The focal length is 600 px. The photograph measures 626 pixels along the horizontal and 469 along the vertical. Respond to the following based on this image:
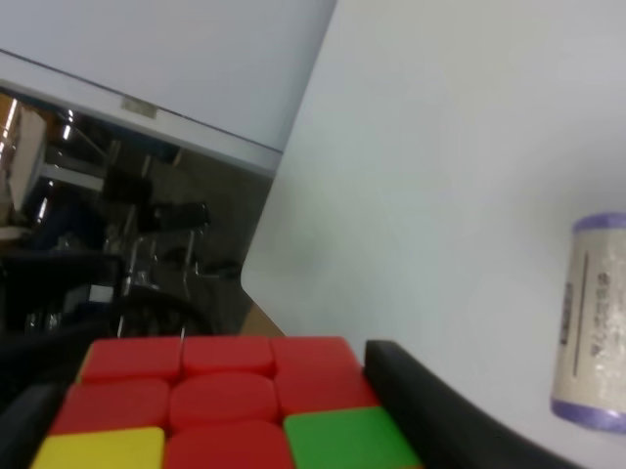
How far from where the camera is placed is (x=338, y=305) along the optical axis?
24.95 inches

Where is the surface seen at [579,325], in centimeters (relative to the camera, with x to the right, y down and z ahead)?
(15.3, 4.6, 35.5)

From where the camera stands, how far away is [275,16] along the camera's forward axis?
33.58 inches

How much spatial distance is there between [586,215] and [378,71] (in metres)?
0.342

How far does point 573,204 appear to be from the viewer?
0.421 metres

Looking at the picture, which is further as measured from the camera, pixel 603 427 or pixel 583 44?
pixel 583 44

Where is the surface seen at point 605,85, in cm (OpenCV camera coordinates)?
(20.0, -11.3, 42.3)

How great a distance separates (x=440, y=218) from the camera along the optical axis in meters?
0.532

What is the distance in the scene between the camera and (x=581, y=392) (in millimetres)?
340

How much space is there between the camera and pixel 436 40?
0.603 meters

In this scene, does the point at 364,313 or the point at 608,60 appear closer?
the point at 608,60

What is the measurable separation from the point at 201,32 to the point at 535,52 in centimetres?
49.6

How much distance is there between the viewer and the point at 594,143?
0.419 metres

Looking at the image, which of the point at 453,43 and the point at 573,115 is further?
the point at 453,43

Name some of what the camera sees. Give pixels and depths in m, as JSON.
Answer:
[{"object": "roll", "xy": [593, 321], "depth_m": 0.347}]

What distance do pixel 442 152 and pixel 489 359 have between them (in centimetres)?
19.9

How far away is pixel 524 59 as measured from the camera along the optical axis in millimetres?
495

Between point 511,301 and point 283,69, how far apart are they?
559 millimetres
